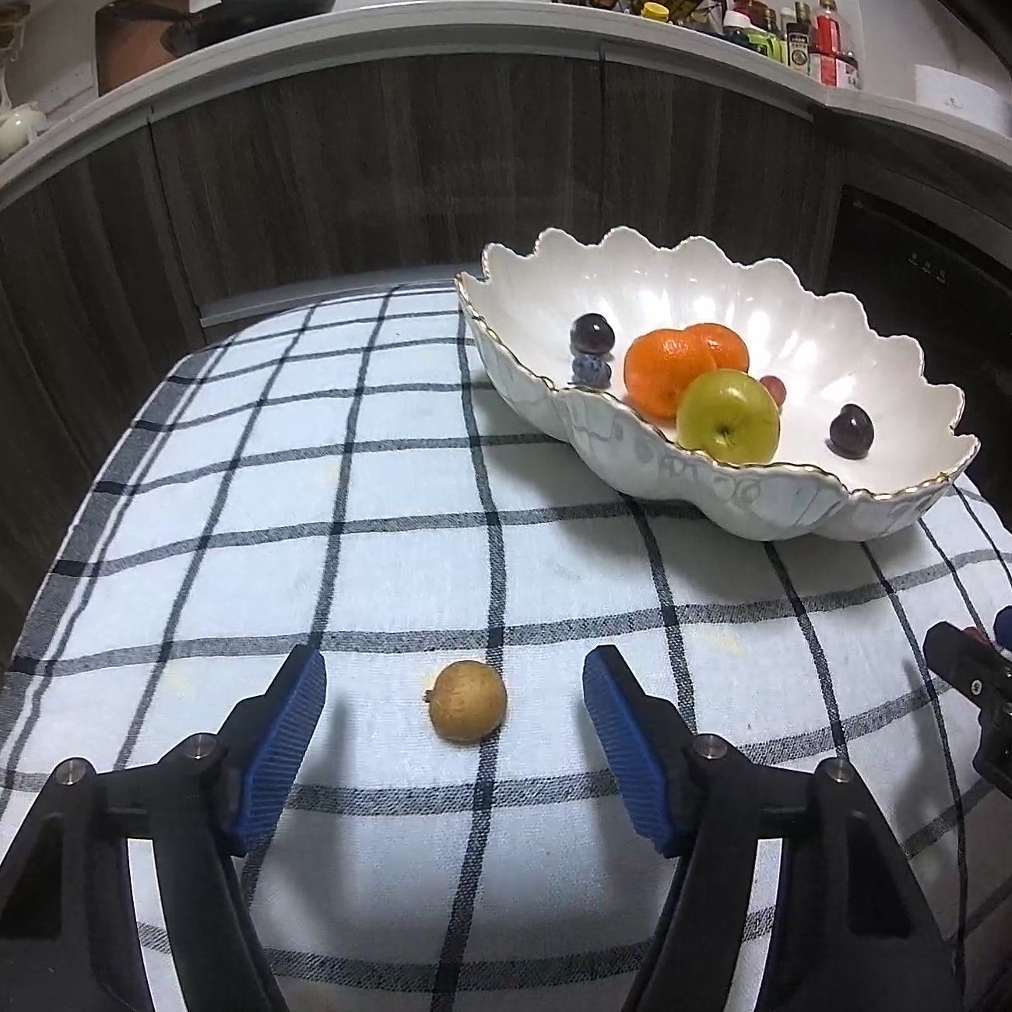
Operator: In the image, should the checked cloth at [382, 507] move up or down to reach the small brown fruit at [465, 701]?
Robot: down
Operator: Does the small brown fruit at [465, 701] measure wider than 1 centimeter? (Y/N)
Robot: Y
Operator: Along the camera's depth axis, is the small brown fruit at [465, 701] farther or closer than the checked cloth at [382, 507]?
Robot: closer
